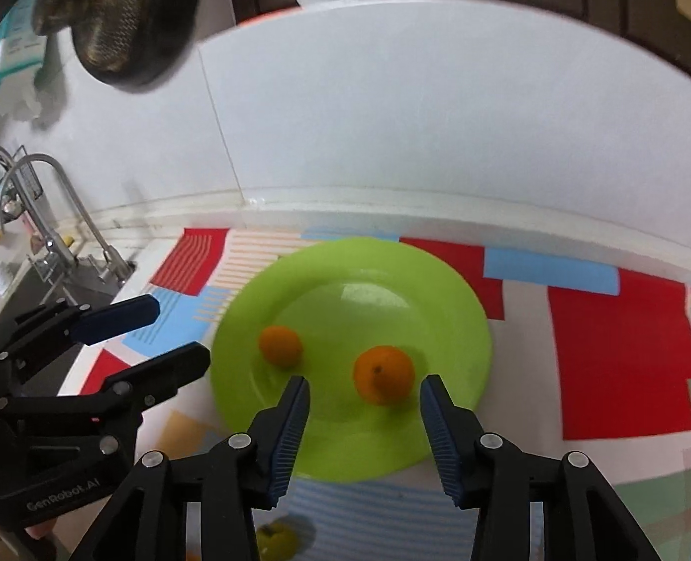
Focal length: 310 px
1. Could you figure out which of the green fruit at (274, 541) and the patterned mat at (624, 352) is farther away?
The patterned mat.
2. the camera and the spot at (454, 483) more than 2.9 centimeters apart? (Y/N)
Y.
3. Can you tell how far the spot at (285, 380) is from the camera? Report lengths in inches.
8.7 inches.
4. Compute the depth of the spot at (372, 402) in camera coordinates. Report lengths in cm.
19.2 centimeters.
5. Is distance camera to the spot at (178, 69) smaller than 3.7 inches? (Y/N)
N.
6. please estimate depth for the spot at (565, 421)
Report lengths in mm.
164 millimeters.
